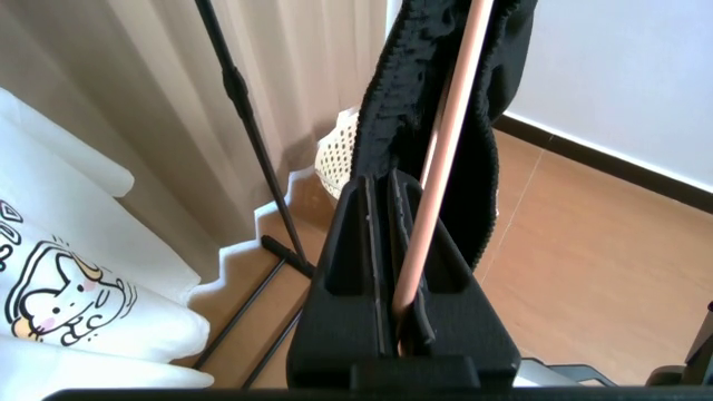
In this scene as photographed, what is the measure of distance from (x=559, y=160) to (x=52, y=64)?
1582 mm

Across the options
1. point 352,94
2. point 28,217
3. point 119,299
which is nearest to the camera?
point 28,217

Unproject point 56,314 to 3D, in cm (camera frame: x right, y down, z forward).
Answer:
(-40.0, 15.6, 47.0)

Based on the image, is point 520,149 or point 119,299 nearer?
point 119,299

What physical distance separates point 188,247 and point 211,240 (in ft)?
0.420

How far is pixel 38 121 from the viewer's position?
487 millimetres

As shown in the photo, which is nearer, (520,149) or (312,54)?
(312,54)

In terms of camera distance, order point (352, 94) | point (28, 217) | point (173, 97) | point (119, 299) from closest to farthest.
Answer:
point (28, 217) < point (119, 299) < point (173, 97) < point (352, 94)

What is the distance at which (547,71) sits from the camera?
4.054 feet

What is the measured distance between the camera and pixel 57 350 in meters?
0.439

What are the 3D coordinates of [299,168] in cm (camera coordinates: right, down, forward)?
(-23.0, -11.7, 143.2)

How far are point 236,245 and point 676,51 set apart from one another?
4.839ft

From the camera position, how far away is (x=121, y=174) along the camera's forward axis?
0.623 m

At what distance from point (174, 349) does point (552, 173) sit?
1.400m

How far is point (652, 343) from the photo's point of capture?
1.050 m

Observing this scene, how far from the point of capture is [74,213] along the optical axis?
1.744 feet

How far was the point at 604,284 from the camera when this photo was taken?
1156 millimetres

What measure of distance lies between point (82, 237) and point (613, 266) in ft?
4.691

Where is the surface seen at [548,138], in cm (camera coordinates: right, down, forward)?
(76.2, -23.7, 143.6)

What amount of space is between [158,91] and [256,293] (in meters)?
0.708

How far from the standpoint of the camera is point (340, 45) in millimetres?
1237

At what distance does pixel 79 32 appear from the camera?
0.607 metres
